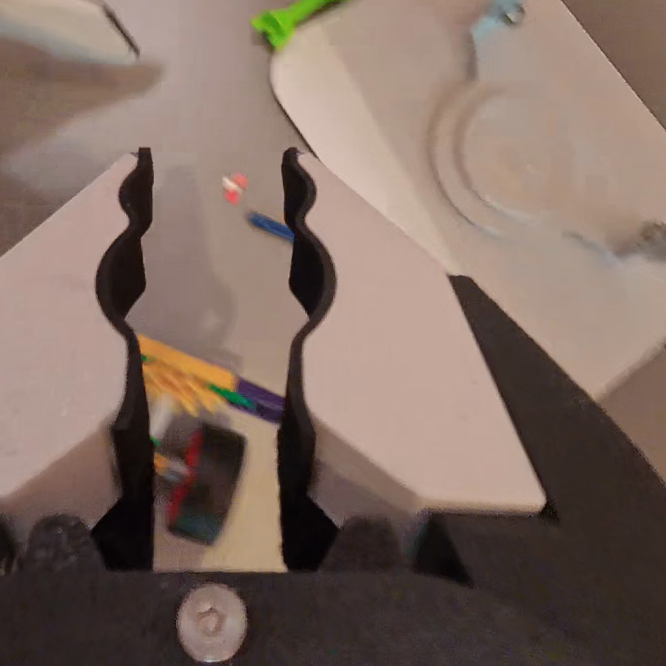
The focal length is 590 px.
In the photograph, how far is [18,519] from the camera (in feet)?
0.206

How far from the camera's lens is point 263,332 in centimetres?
27.5

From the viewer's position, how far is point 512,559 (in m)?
0.068

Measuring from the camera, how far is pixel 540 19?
31.5cm

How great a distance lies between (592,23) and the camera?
0.330 metres

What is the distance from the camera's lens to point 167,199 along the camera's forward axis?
0.863 ft
